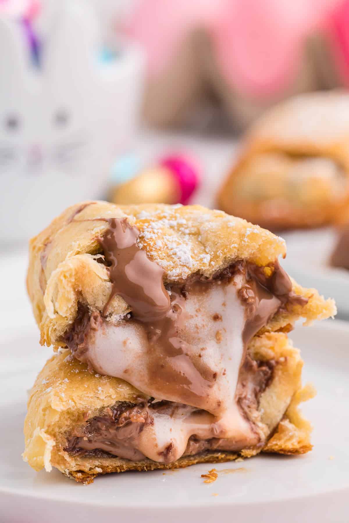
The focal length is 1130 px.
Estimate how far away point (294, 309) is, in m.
0.296
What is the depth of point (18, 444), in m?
0.293
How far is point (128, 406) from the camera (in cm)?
28.7
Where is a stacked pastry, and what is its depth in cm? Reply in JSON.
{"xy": [164, 341], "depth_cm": 28.4}
